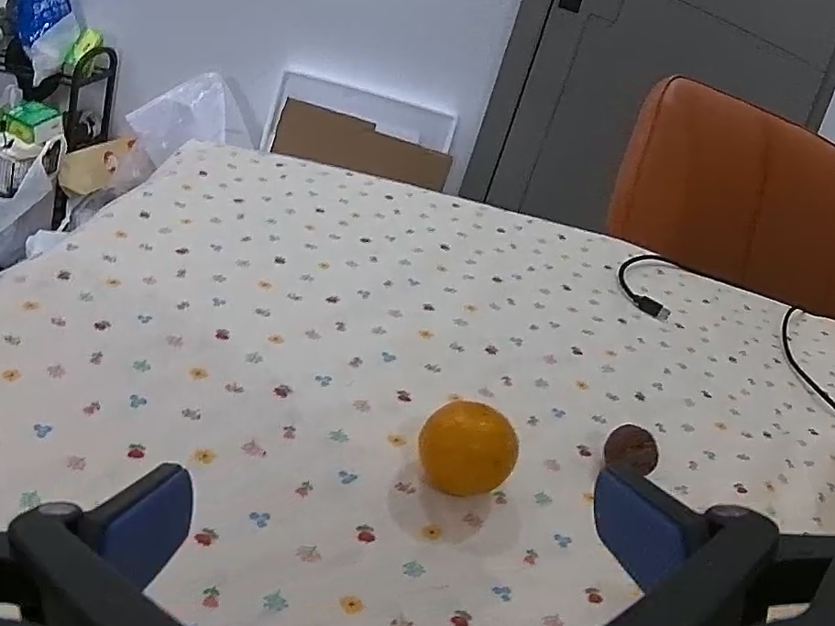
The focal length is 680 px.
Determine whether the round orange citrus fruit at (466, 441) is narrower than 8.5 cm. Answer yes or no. Yes
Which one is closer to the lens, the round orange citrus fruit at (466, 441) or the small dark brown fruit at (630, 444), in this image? The round orange citrus fruit
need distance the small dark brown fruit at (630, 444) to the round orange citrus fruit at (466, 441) 0.092 m
